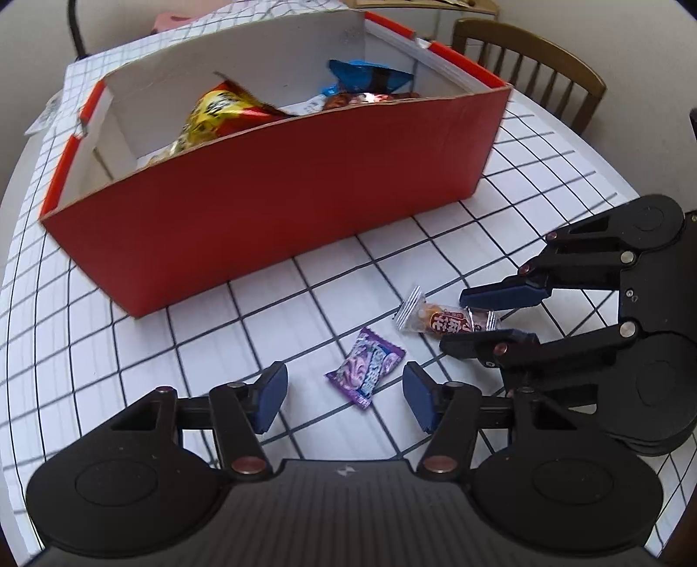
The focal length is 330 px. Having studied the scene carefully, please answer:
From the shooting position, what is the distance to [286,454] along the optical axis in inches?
6.23

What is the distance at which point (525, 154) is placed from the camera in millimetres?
294

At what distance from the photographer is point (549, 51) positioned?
0.569 metres

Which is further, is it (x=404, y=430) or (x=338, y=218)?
(x=338, y=218)

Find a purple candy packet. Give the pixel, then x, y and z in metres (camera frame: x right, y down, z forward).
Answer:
[364,367], at (0.011, 0.042, 0.175)

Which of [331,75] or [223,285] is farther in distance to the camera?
[331,75]

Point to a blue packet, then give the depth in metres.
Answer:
(370, 78), 0.226 metres

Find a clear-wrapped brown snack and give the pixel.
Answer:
(443, 320)

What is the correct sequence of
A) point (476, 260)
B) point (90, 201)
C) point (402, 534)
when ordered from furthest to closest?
point (476, 260)
point (90, 201)
point (402, 534)

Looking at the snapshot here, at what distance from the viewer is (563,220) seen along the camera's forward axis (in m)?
0.248

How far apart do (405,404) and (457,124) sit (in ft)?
0.536

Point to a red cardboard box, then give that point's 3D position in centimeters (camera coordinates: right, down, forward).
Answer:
[279, 195], at (-3.4, -5.0, 16.3)

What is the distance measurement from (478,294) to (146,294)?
0.204 metres

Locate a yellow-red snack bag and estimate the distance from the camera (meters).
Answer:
(222,116), 0.203 meters

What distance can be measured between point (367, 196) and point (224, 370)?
13.6cm

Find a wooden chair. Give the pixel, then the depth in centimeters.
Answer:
[543, 49], 57.4 centimeters

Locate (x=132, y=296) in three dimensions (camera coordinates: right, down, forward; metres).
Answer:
(-0.133, 0.003, 0.173)

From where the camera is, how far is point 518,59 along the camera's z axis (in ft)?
2.145

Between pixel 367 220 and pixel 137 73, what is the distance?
263 mm

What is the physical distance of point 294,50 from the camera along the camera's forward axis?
0.267 meters

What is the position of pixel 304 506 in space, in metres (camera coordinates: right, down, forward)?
(-0.007, 0.039, 0.049)

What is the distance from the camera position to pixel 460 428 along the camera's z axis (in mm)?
74

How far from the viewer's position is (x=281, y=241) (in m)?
0.199
